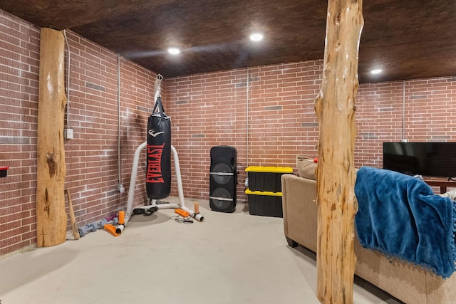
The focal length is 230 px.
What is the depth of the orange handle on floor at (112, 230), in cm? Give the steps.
Edges: (104, 224), (119, 235)
Real size ≈ 22.7 cm
Apparent size = √((119 − 104)² + (235 − 224)²) = 19 px
Distance = focal length × real size ÷ apparent size = 230 × 22.7 ÷ 19 = 274.8 cm
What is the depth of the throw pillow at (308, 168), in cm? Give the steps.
Edges: (306, 156), (306, 178)
Real size ≈ 21.7 cm
Apparent size = 178 − 156 = 22 px
Distance = focal length × real size ÷ apparent size = 230 × 21.7 ÷ 22 = 226.9 cm
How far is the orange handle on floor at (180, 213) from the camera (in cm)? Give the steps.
Edges: (174, 209), (188, 216)
Real size ≈ 23.5 cm
Apparent size = √((188 − 174)² + (216 − 209)²) = 16 px
Distance = focal length × real size ÷ apparent size = 230 × 23.5 ÷ 16 = 337.8 cm
